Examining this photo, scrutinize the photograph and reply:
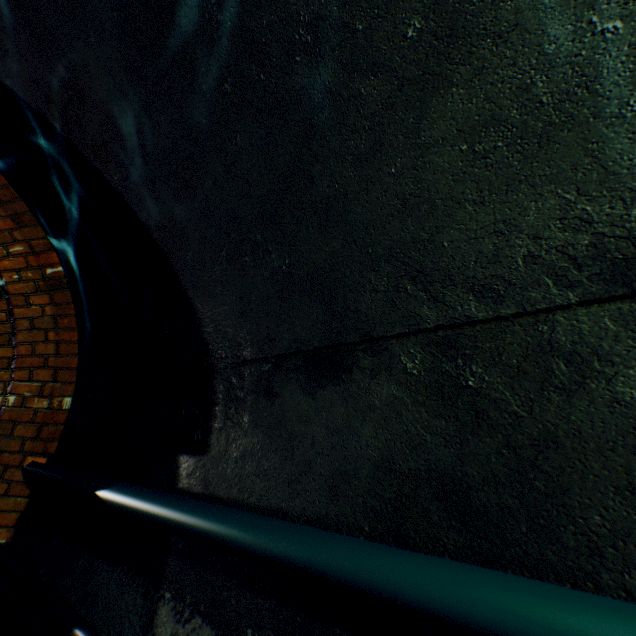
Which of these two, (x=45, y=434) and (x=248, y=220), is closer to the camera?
(x=248, y=220)

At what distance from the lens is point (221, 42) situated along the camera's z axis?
4.43ft

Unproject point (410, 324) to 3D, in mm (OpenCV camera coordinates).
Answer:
(290, 20, 994)

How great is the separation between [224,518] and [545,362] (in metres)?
1.06

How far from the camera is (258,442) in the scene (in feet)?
4.07

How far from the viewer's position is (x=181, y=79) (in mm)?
1515

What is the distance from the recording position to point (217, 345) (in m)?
1.59

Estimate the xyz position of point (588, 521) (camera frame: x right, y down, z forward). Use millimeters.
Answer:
(538, 404, 632)

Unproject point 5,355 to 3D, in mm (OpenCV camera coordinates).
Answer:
(-2469, 294, 2512)

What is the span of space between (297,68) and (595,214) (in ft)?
3.70

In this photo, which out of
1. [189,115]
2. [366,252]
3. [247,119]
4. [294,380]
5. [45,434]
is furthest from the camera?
[45,434]

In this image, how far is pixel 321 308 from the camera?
1.22 meters

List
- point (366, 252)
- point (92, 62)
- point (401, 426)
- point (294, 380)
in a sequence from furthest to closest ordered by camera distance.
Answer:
point (92, 62)
point (294, 380)
point (366, 252)
point (401, 426)

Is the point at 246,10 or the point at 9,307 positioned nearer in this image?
the point at 246,10

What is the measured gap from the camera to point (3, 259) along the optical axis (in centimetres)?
252

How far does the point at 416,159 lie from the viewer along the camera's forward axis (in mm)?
1029

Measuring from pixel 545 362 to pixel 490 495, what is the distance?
13.4 inches

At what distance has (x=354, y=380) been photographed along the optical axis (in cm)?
107

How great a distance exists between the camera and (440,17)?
3.11 feet

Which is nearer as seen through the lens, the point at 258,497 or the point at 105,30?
the point at 258,497

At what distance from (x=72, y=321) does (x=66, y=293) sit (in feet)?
0.82

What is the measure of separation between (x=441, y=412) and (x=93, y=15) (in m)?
2.35

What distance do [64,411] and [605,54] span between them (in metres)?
3.62
